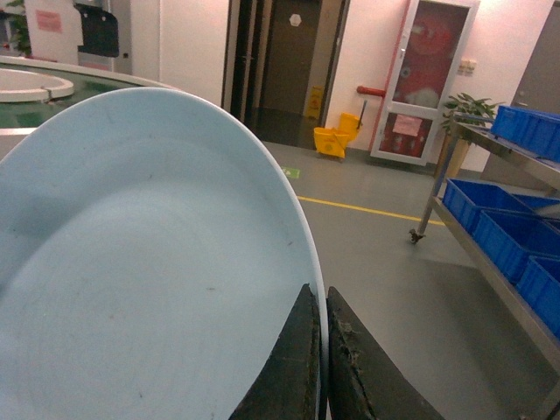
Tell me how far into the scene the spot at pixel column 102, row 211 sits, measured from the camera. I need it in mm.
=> 152 mm.
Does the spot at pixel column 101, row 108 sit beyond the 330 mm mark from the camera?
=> No.
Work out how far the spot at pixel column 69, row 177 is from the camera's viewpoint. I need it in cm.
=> 15.1 cm.
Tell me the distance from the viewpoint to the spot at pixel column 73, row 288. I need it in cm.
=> 14.3 cm.
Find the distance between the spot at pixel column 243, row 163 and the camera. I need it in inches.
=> 4.6 in.
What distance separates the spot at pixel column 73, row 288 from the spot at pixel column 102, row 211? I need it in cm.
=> 3.4 cm.
